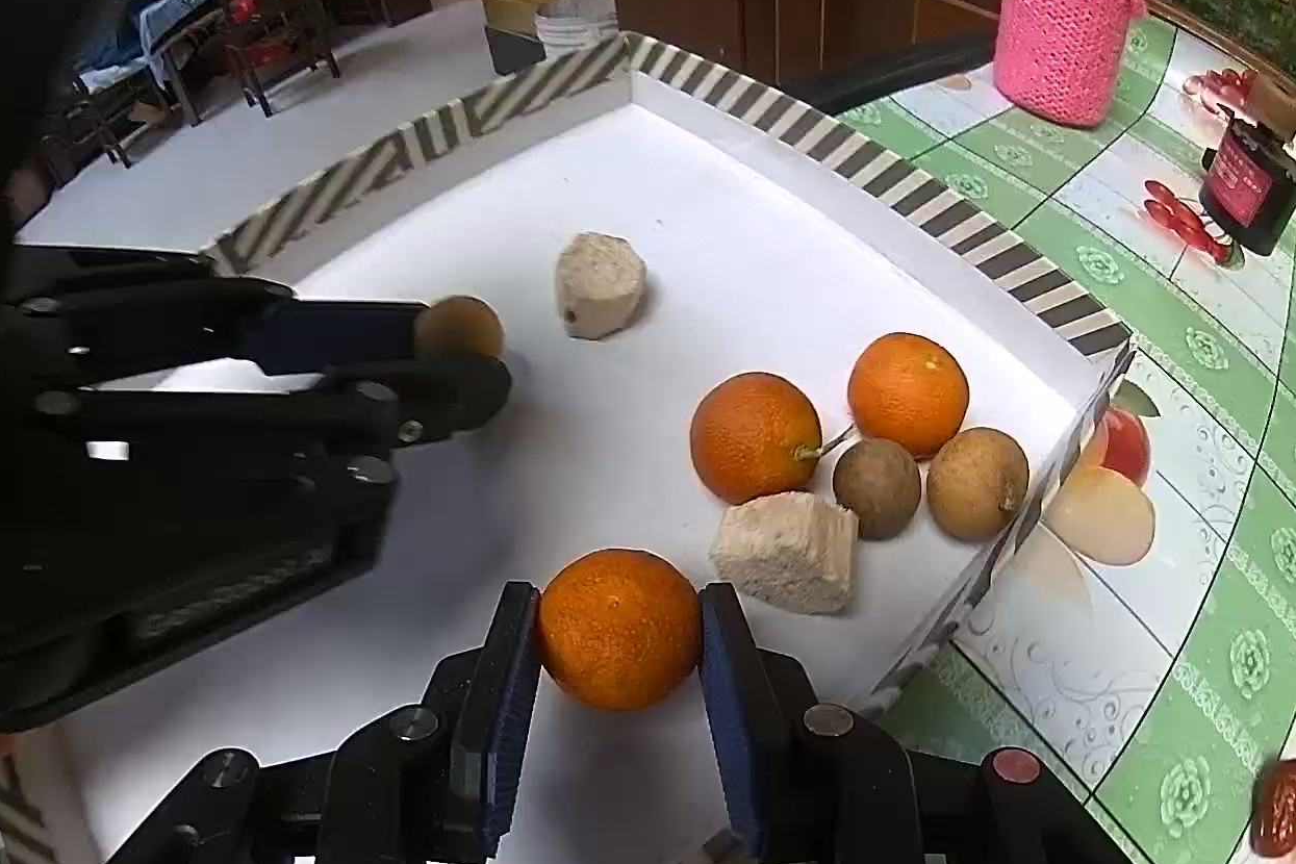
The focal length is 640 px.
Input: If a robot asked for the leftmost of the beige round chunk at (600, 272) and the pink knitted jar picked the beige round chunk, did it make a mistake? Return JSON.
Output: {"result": "no"}
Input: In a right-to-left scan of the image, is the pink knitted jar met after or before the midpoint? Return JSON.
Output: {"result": "before"}
